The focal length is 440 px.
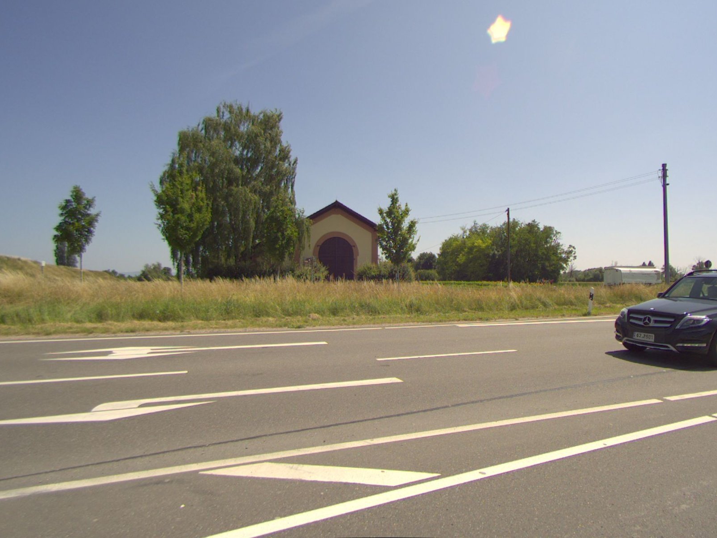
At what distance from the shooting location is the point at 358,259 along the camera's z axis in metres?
45.5

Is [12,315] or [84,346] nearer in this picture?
[84,346]

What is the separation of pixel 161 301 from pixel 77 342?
5151 millimetres

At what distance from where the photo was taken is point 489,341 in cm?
928

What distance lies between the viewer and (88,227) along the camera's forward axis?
2472 centimetres

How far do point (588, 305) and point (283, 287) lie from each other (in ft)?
42.4

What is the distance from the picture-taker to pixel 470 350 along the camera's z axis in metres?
8.19

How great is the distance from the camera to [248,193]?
34481mm

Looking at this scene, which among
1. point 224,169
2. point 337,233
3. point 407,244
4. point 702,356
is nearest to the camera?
point 702,356

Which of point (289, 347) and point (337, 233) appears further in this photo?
point (337, 233)

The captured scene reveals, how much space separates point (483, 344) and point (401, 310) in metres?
7.44

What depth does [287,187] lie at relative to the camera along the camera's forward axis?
3823 cm

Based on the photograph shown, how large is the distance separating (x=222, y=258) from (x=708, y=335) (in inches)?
1360

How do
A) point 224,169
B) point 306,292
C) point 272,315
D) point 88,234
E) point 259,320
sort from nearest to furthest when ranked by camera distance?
point 259,320 → point 272,315 → point 306,292 → point 88,234 → point 224,169

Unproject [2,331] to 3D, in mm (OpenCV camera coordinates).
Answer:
(-8057, 1362, 10623)

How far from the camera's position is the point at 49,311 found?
1348cm

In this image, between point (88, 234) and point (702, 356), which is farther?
point (88, 234)

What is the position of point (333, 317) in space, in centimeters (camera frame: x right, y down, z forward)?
(-77, 143, 1360)

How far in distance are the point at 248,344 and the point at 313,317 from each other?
5011mm

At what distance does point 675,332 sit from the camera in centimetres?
758

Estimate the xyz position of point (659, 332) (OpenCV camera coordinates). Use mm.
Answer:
(5561, 1137, 7767)

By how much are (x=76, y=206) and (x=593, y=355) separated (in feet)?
84.2

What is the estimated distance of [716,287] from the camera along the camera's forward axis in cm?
904
